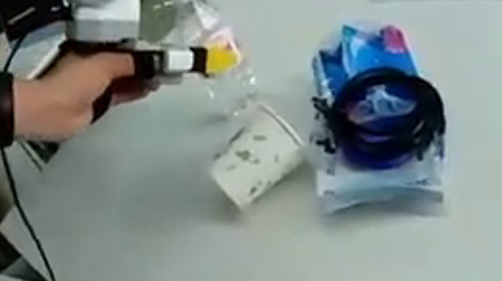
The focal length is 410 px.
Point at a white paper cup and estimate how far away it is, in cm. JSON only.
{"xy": [262, 154], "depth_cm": 35.4}
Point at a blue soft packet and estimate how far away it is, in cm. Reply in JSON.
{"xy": [347, 183], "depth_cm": 33.9}
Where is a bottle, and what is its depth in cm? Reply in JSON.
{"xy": [199, 22], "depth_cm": 44.5}
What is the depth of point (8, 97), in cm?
28.4
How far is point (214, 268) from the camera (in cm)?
34.1
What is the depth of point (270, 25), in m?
0.664
